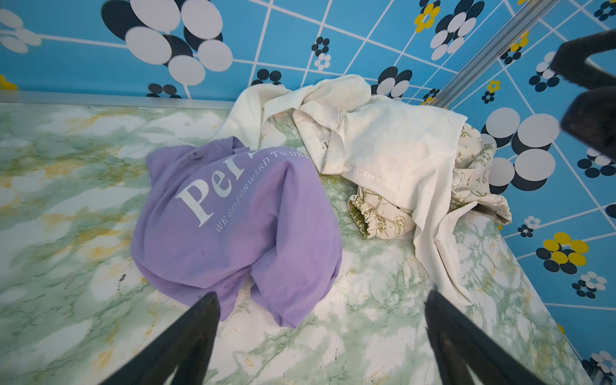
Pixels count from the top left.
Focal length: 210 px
How far do I shift left or right to line up with the cream-white cloth at (393, 147)? Reply in plain English.

From here, 0.145 m to the right.

Would the cream-white cloth at (393, 147) remain out ahead of the end effector after it moves 0.27 m forward? True or false?

True

